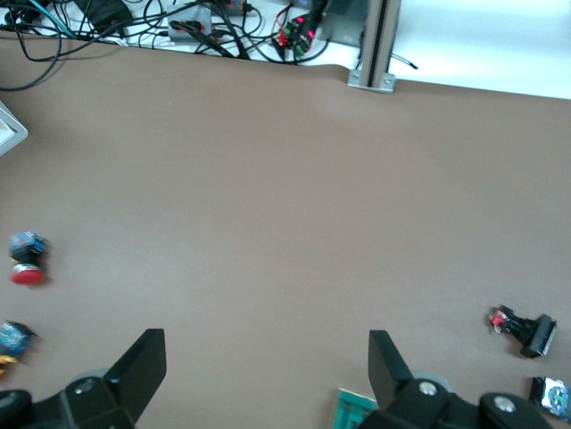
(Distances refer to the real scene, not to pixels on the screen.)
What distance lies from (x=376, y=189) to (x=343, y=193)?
5.1 centimetres

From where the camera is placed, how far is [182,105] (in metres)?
0.637

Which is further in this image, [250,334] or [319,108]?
[319,108]

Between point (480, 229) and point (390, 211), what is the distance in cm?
13.0

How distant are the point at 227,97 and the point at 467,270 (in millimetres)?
491

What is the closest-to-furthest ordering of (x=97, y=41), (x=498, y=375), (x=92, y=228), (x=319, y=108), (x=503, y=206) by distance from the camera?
(x=498, y=375), (x=503, y=206), (x=92, y=228), (x=319, y=108), (x=97, y=41)

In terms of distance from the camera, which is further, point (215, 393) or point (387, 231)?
point (387, 231)

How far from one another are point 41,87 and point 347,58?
0.609 metres

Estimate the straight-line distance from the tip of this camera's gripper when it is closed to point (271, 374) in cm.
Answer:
31.9

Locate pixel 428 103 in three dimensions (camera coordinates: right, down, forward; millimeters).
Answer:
(242, -198, 593)

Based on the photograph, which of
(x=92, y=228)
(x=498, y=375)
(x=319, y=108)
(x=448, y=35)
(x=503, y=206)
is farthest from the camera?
(x=448, y=35)

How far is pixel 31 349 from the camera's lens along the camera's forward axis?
1.593ft

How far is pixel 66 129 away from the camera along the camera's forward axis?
640 mm

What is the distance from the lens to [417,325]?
458 millimetres

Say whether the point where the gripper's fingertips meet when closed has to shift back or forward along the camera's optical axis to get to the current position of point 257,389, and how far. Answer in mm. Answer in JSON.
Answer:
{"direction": "forward", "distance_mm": 280}

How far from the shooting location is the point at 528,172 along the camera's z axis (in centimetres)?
52.9

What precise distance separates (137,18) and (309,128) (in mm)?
481

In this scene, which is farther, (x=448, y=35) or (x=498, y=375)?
(x=448, y=35)

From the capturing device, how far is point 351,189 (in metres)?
0.543

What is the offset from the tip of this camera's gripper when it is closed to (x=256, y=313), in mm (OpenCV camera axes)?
(-34, 70, 317)

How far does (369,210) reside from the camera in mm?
527

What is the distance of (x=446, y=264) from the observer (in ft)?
1.594

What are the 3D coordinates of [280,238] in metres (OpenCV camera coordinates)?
(-0.012, 0.030, 0.521)

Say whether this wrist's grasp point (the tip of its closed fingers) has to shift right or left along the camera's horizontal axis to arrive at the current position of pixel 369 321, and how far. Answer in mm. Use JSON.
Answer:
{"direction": "right", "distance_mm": 120}

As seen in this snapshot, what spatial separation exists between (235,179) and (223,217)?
69 millimetres

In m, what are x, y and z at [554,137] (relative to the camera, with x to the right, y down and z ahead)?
(0.425, -0.130, 0.548)

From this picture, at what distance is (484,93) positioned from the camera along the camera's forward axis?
0.591 meters
